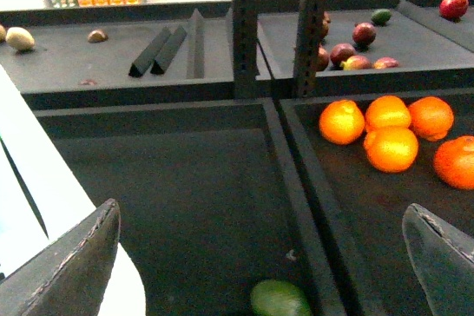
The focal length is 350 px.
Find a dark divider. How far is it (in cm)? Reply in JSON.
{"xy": [311, 184], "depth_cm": 60.3}
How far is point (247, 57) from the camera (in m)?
0.783
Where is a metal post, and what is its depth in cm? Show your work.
Position in the image: (246, 10)
Endpoints: (232, 11), (257, 11)
Size in pixels = 257 - 232 = 25 px
True size ≈ 5.2 cm
Depth = focal length * true size / size in pixels = 350 * 5.2 / 25 = 72.8 cm
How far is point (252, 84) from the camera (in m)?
0.818
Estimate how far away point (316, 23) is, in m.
0.721
